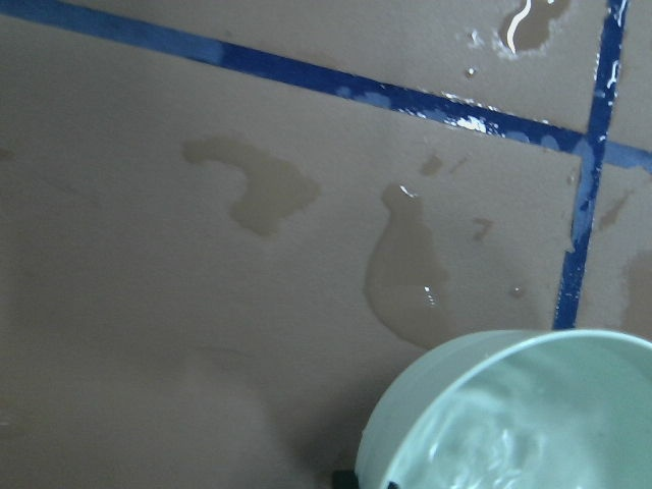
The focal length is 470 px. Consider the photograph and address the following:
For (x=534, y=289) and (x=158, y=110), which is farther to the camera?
(x=534, y=289)

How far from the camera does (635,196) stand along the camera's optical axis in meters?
0.205

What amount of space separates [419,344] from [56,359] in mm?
139

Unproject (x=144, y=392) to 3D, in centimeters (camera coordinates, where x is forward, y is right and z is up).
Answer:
(18.0, -6.9, -5.5)

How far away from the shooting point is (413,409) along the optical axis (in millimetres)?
154

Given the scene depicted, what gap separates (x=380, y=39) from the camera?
189 mm

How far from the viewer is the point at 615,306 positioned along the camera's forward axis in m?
0.205

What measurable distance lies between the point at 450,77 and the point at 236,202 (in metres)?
0.100

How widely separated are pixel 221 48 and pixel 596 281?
0.597 ft

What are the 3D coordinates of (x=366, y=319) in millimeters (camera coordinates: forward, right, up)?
(191, 16, -29)

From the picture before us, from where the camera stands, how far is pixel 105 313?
0.582ft

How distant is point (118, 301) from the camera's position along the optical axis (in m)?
0.178

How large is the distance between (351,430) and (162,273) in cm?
9.7

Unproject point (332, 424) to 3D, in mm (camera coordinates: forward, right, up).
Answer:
(190, 2, -71)

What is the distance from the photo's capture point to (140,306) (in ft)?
0.587

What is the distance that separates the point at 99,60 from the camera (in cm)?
17.5

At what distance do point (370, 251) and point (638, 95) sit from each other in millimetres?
137

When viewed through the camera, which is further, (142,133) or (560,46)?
(560,46)

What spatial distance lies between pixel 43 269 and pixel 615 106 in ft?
0.790

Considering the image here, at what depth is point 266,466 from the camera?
0.186 m
